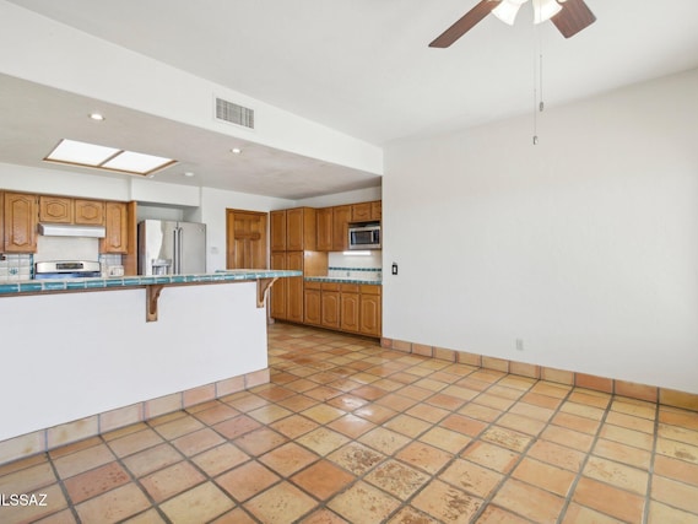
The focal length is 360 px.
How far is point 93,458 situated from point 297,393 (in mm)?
1521

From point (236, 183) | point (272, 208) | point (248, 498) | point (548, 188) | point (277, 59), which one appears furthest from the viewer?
point (272, 208)

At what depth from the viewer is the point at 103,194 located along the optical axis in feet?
15.6

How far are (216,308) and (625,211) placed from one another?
3600 millimetres

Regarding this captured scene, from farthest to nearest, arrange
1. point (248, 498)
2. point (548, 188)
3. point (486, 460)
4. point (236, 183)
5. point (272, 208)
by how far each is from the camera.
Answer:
point (272, 208)
point (236, 183)
point (548, 188)
point (486, 460)
point (248, 498)

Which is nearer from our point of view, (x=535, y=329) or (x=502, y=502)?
(x=502, y=502)

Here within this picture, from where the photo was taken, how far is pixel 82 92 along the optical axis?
2.22m

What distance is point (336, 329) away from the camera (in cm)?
561

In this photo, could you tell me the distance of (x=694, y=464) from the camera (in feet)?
7.20

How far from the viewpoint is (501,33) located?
237 cm

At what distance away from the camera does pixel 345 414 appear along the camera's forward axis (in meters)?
2.77

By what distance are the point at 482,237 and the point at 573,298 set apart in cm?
103

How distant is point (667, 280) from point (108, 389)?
4.35 meters

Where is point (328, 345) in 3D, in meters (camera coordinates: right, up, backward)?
(-0.30, -1.15, -4.95)

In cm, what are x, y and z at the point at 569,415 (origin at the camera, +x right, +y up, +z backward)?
(168, -117, -285)

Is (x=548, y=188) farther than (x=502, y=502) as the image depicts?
Yes

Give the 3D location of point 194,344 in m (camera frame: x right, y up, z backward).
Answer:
(-1.28, -0.68, -2.93)

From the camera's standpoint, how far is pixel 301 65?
268 cm

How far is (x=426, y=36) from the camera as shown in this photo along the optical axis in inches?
93.5

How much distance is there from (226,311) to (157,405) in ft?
2.91

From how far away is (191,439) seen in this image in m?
2.34

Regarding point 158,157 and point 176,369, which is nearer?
point 176,369

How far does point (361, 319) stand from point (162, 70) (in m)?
3.77
